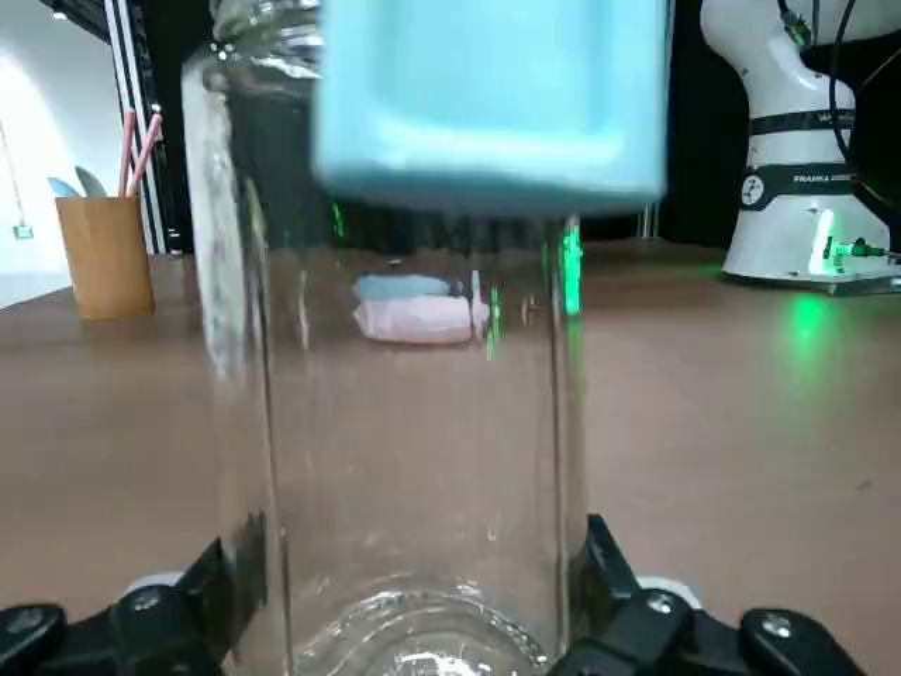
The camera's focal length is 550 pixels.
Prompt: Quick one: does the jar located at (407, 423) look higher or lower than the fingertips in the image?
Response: higher

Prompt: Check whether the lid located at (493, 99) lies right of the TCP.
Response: yes

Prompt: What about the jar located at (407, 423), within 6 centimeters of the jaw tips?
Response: yes

